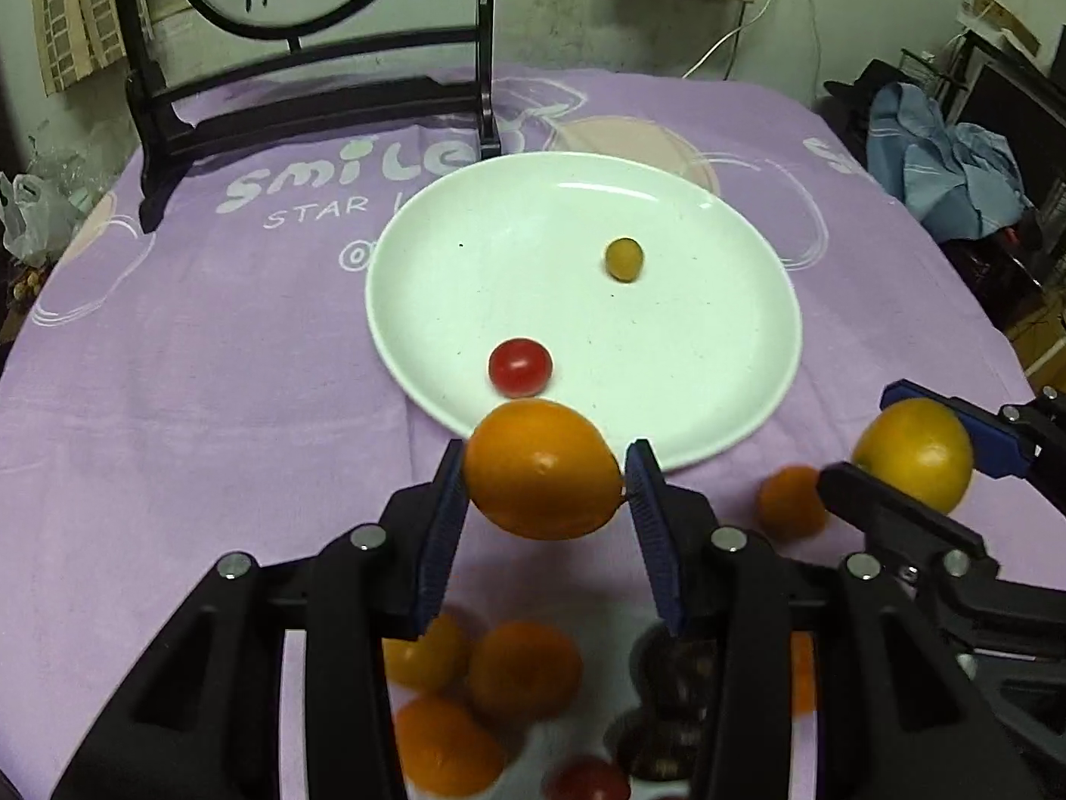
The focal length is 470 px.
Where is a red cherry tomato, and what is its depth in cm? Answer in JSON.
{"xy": [521, 368], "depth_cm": 22.0}
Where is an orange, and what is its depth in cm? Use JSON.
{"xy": [543, 469], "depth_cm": 9.7}
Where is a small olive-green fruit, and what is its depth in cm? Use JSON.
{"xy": [624, 261], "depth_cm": 28.4}
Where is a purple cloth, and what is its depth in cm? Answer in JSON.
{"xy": [169, 382], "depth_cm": 21.8}
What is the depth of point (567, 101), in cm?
45.0
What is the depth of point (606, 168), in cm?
34.2
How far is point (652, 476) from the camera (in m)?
0.10
